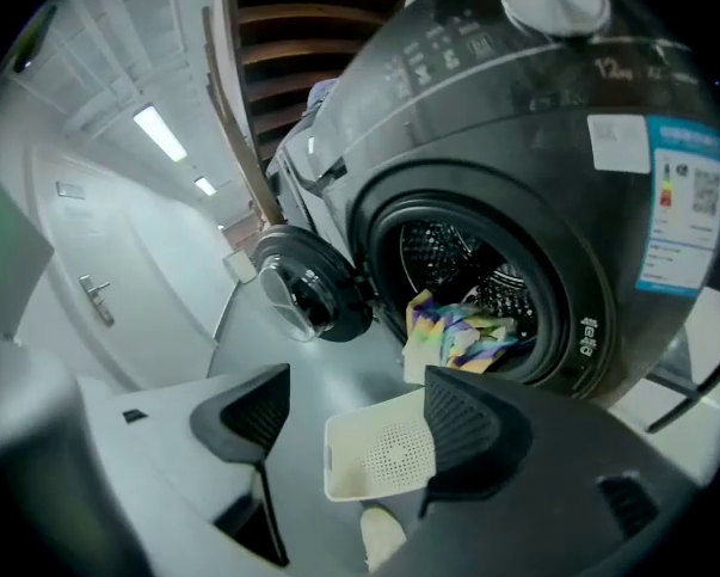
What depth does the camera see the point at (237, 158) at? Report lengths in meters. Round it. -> It's 1.17 m away.
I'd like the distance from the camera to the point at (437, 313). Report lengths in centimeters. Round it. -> Roughly 41 cm from the viewpoint.
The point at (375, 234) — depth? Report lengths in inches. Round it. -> Estimated at 13 in.
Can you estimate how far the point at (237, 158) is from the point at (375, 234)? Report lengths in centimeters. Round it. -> That's roughly 174 cm.
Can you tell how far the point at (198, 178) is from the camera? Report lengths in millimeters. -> Close to 2301 mm.
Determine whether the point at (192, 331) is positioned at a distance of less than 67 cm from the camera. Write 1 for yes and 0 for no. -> 0
